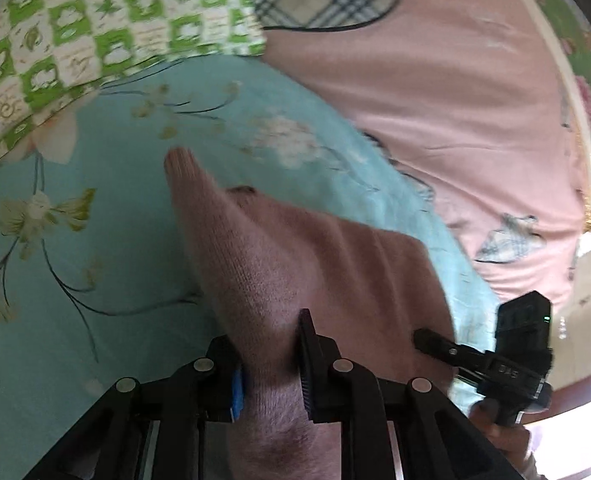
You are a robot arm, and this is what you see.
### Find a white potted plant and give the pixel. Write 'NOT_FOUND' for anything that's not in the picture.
NOT_FOUND

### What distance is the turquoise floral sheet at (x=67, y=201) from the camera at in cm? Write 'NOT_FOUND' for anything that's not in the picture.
13.5

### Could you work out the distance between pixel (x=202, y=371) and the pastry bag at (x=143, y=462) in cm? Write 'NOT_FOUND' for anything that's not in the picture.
NOT_FOUND

